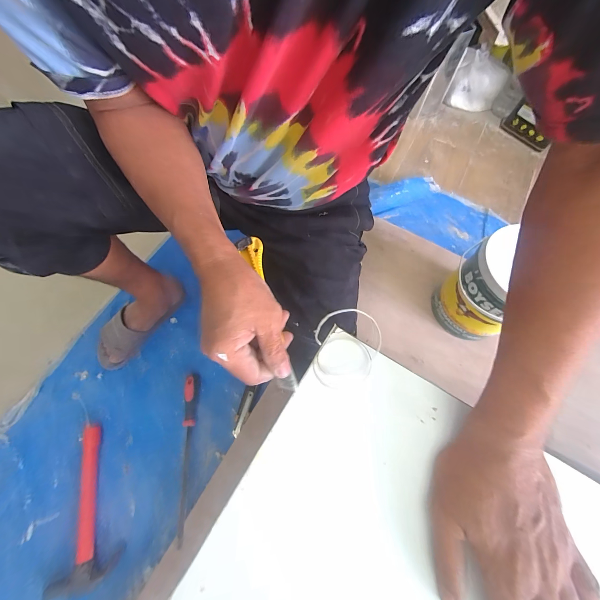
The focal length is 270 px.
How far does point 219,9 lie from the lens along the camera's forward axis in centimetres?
15.5

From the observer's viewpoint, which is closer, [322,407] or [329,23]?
[329,23]

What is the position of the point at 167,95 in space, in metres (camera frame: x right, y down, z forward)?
(-0.121, -0.187, 0.245)

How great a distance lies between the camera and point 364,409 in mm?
257

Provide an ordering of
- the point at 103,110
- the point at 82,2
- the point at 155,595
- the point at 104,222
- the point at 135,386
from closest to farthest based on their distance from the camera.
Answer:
the point at 82,2 < the point at 103,110 < the point at 104,222 < the point at 155,595 < the point at 135,386

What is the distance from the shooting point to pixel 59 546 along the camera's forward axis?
498 millimetres

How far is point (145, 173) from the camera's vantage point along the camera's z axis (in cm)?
25.4

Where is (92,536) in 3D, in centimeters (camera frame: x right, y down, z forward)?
(-38.8, 44.1, 49.9)

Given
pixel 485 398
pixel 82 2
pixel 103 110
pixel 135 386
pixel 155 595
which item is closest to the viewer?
pixel 82 2

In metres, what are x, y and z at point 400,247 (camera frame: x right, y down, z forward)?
(0.271, -0.140, 0.719)

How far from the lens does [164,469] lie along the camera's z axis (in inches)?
21.83

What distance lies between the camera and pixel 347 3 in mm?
150

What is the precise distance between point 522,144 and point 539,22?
3.493 feet

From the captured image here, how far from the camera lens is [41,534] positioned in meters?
0.51

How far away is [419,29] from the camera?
15.1 cm

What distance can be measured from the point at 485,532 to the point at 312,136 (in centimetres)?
33.7

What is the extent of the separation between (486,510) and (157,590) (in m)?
0.56

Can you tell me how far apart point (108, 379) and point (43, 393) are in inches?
5.43

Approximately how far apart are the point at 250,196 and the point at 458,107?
1043mm

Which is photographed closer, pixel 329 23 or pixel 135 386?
pixel 329 23

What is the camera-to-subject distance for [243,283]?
0.773ft

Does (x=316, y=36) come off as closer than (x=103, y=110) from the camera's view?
Yes

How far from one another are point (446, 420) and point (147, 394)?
0.61 meters
